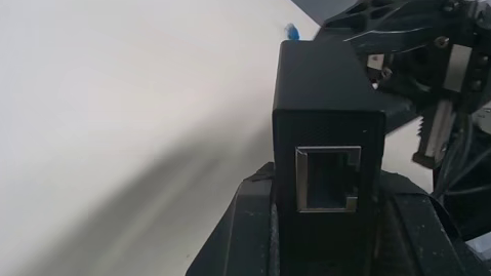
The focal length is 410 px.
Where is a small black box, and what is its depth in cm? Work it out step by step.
Location: (329, 117)
Edges: (276, 187), (375, 187)
Size in the image = 375 - 276 = 99 px
True size ≈ 1.9 cm
Depth = focal length · true size / size in the image = 410 · 1.9 / 99 = 7.9 cm
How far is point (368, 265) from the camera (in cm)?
8.2
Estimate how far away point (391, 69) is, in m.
0.160
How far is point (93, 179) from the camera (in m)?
0.193
